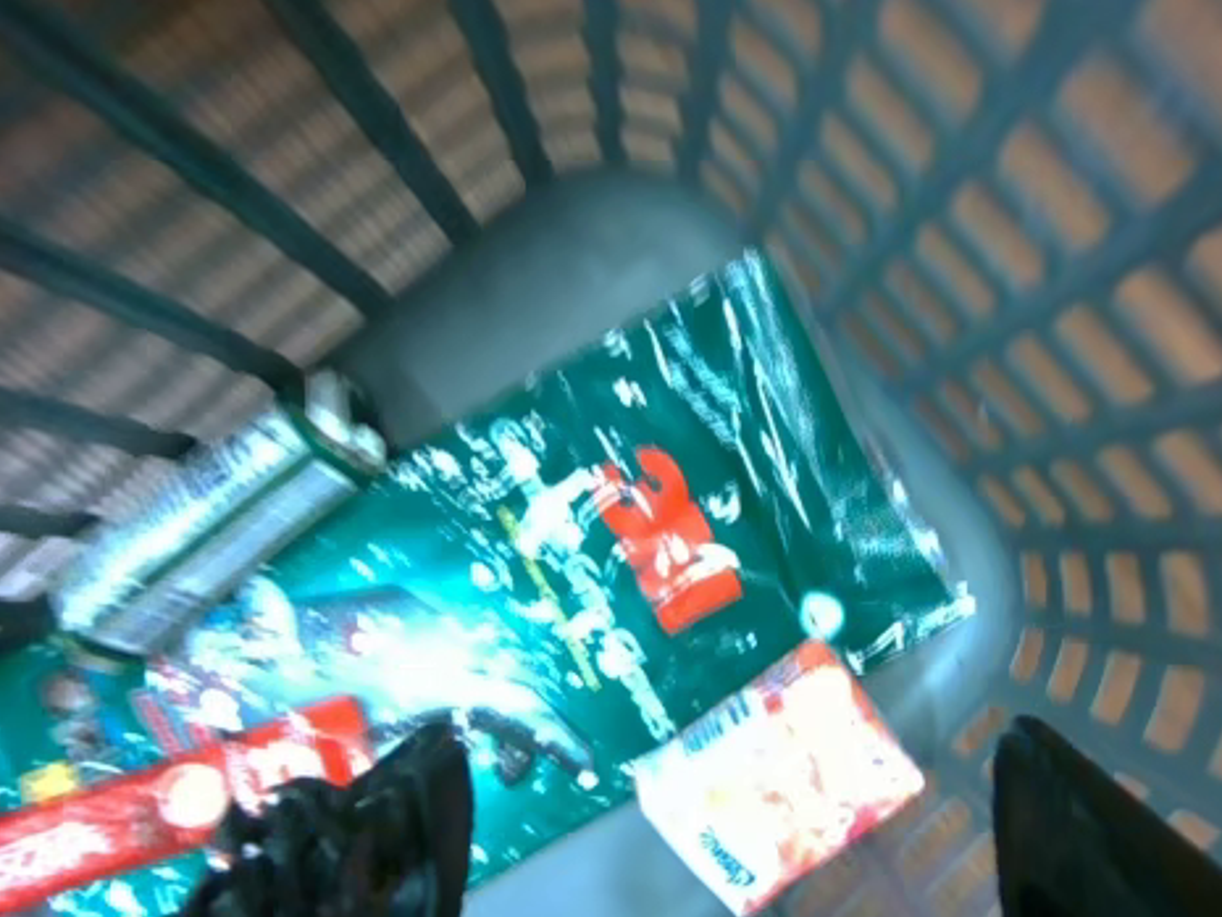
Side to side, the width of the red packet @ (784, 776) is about 0.072 m.
